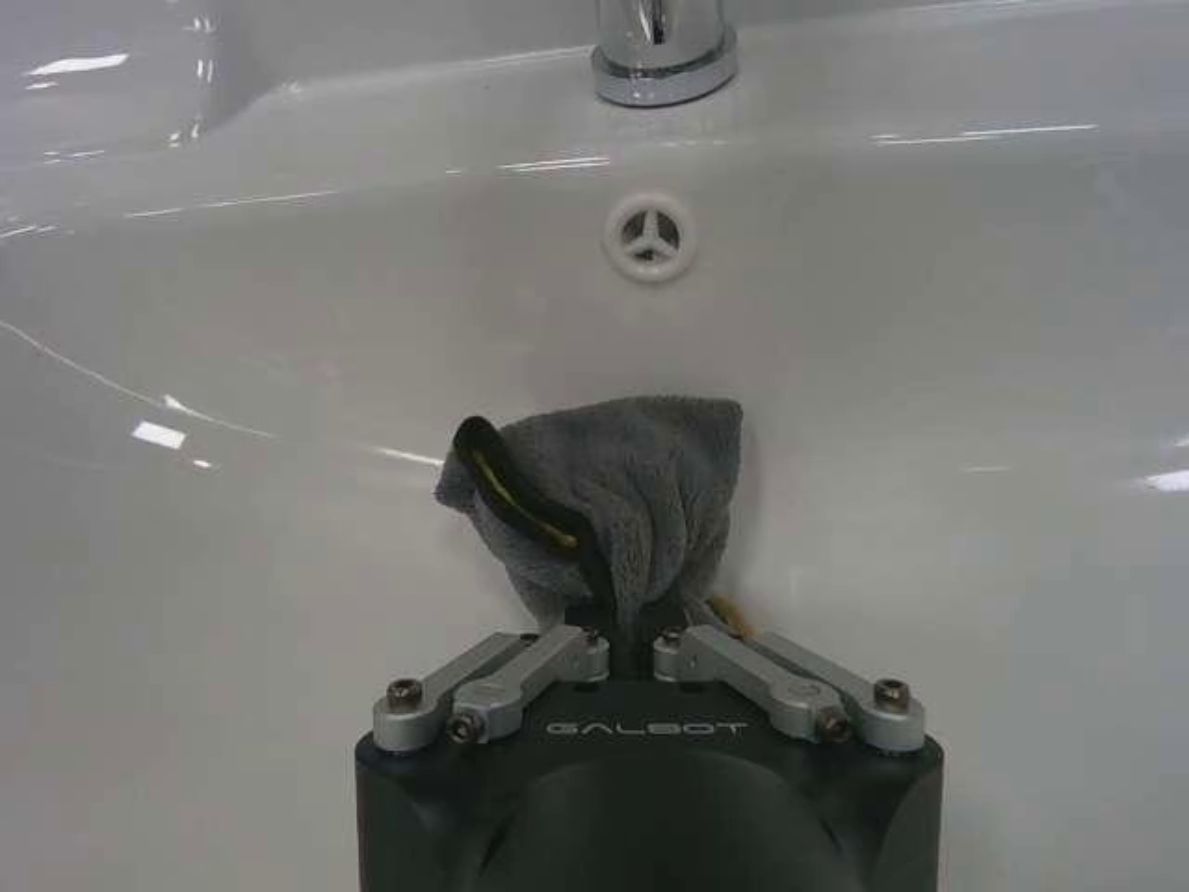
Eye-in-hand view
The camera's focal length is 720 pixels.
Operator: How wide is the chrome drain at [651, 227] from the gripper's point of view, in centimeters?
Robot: Best guess: 2.8 centimeters.
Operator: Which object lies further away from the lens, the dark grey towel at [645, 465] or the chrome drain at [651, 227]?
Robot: It's the chrome drain.
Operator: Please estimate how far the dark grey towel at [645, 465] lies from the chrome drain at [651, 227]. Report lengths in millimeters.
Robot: About 79 millimeters, straight-line.
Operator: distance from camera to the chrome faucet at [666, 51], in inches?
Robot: The depth is 8.9 inches.
